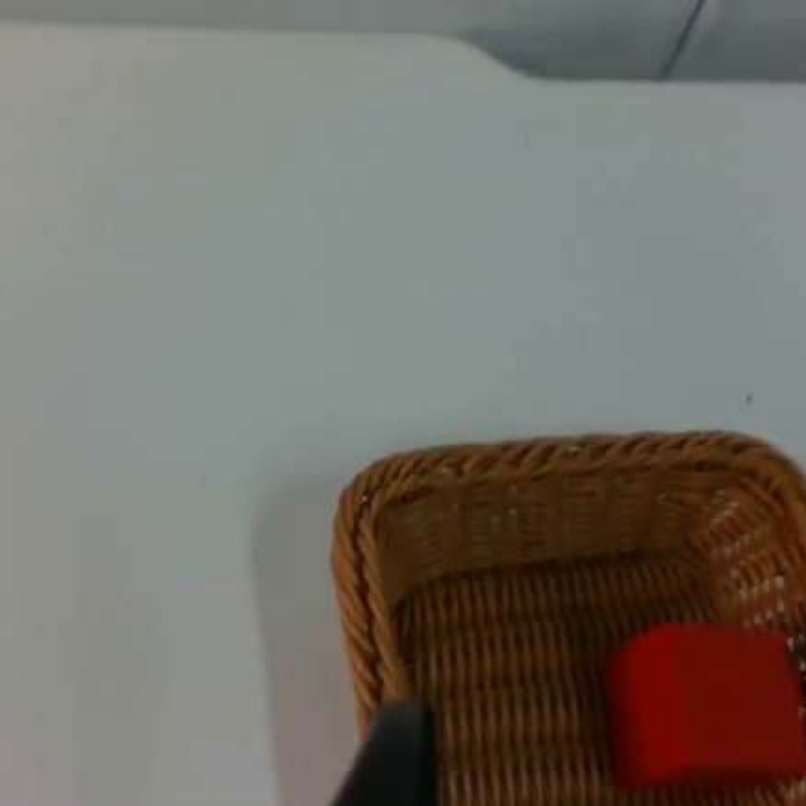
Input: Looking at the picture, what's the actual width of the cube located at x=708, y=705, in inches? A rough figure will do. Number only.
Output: 3
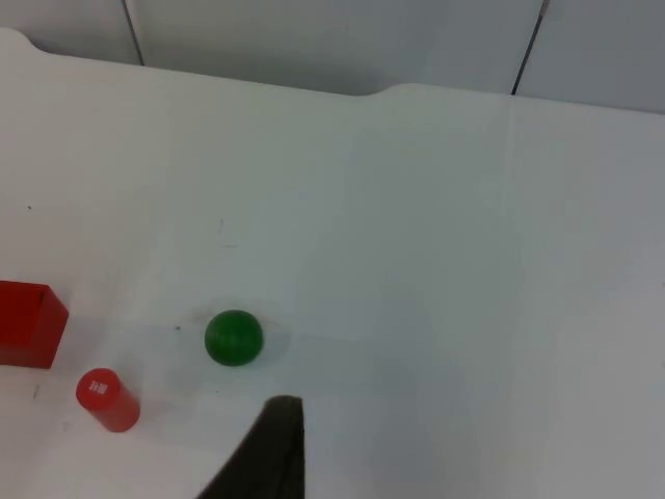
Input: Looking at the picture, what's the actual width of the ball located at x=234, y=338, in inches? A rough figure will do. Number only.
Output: 2
